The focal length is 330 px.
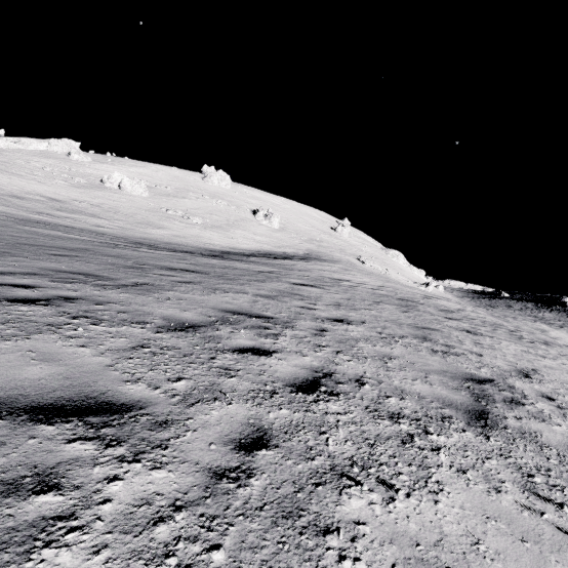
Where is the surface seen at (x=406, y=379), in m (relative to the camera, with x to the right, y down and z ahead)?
(1.81, 1.42, 4.78)

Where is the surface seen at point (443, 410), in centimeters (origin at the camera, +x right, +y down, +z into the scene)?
(196, 156, 398)

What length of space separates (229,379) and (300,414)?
2.87 ft

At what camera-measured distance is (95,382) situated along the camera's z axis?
114 inches

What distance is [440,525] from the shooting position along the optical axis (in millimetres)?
2129

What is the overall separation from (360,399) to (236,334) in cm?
216

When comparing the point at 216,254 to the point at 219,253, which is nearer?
the point at 216,254

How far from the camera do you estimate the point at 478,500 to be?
2.45 meters

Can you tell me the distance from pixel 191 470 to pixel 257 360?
214 centimetres

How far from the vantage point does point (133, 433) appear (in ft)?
7.75

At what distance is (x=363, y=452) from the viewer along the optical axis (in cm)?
274

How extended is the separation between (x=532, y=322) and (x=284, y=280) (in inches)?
2324

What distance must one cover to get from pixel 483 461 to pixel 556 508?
0.56m

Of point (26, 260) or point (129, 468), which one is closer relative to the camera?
point (129, 468)

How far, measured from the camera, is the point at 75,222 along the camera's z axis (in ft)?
95.7

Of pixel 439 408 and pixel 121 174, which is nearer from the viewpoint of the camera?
pixel 439 408

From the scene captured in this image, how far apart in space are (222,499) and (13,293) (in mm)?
4834

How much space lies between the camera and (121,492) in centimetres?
186

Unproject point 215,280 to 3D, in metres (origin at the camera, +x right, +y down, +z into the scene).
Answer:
(-2.08, -0.10, 10.11)

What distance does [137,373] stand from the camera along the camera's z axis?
127 inches

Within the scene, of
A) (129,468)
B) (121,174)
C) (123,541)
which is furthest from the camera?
(121,174)

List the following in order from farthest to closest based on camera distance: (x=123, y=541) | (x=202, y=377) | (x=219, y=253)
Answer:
1. (x=219, y=253)
2. (x=202, y=377)
3. (x=123, y=541)

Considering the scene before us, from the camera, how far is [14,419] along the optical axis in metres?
2.24
